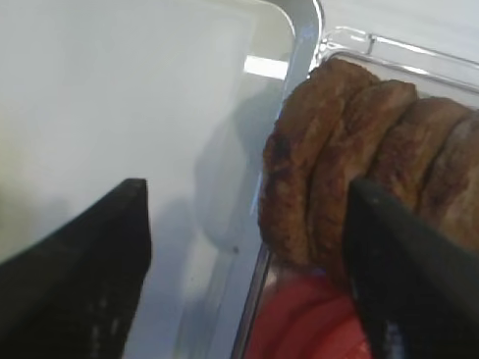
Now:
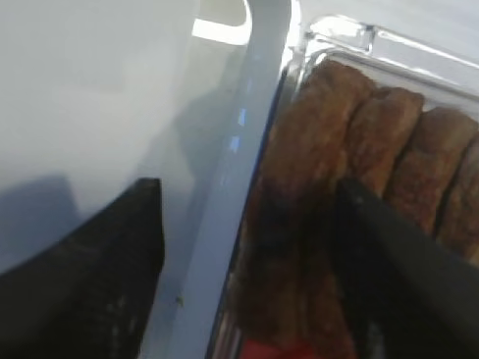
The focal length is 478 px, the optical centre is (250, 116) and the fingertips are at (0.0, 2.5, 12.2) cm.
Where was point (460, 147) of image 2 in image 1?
[446, 124]
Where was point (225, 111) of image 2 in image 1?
[272, 106]
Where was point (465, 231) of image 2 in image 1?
[446, 185]
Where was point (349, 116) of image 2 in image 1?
[348, 96]
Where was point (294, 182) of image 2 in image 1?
[296, 131]
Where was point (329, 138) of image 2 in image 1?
[323, 104]
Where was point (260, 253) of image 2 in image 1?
[273, 179]
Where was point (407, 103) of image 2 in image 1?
[398, 88]
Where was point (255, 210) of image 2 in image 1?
[269, 150]
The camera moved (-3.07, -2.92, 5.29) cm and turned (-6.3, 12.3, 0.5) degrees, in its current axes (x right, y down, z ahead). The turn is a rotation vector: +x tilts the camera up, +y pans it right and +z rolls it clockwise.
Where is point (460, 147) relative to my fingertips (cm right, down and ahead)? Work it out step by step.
In image 1: (446, 124)
Lens distortion: small
Corrected for the turn = (446, 124) rotated by (6.3, -12.3, -0.5) degrees = (335, 71)
Disparity in x = 335 − 460 = -125 px
Pixels from centre = 335 − 250 = 85 px
Depth = (focal length × move right − pixels from centre × move ahead) ÷ disparity = (478 × (-3.07) − 85 × 5.29) ÷ (-125) = (-1467.46 − 449.65) ÷ (-125) = -1917.11 ÷ (-125) = 15.3 cm
Right of the camera = (x − centre x) × depth ÷ focal length = (460 − 250) × 15.3 ÷ 478 = 6.7 cm
Down from the camera = (y − centre y) × depth ÷ focal length = (147 − 116) × 15.3 ÷ 478 = 1.0 cm
From the fingertips = (right, down, depth) − fingertips = (6.7, 1.0, 15.3) − (0.0, 2.5, 12.2) = (6.7, -1.5, 3.1) cm
If I closed now, would that point be between the fingertips? no
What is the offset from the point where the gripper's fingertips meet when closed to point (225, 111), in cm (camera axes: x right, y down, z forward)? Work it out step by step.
In image 1: (272, 106)
Lens distortion: small
Corrected for the turn = (272, 106) rotated by (6.3, -12.3, -0.5) degrees = (168, 53)
Disparity in y = 53 − 111 = -58 px
Pixels from centre = 53 − 116 = -63 px
Depth = (focal length × move down − pixels from centre × move ahead) ÷ disparity = (478 × (-2.92) − (-63) × 5.29) ÷ (-58) = (-1395.76 − (-333.27)) ÷ (-58) = -1062.49 ÷ (-58) = 18.3 cm
Right of the camera = (x − centre x) × depth ÷ focal length = (225 − 250) × 18.3 ÷ 478 = -1.0 cm
Down from the camera = (y − centre y) × depth ÷ focal length = (111 − 116) × 18.3 ÷ 478 = -0.2 cm
From the fingertips = (right, down, depth) − fingertips = (-1.0, -0.2, 18.3) − (0.0, 2.5, 12.2) = (-1.0, -2.7, 6.1) cm
If I closed now, would that point be between the fingertips? no
